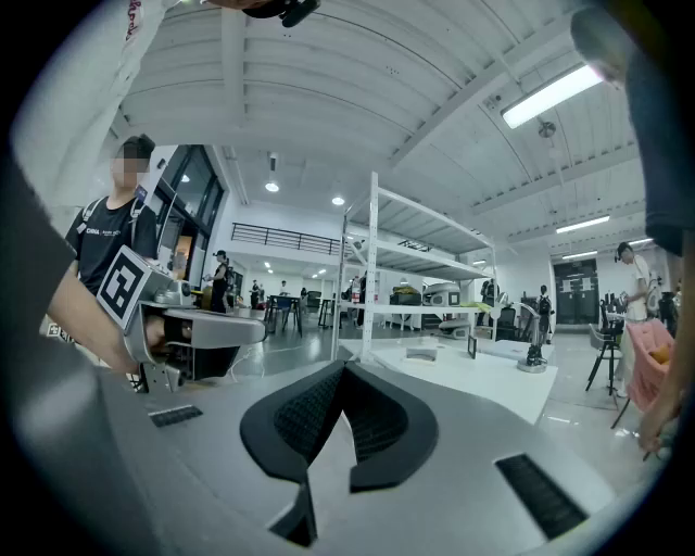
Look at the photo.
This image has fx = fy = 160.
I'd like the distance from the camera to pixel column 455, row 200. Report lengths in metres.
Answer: 2.401 metres
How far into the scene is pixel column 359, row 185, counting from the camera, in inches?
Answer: 197.4 inches
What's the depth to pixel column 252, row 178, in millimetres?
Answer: 4893 millimetres
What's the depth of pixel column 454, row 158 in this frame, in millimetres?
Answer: 1615 millimetres
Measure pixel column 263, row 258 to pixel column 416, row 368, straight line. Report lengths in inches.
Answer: 269.6 inches
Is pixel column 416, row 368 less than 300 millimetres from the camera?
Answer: no
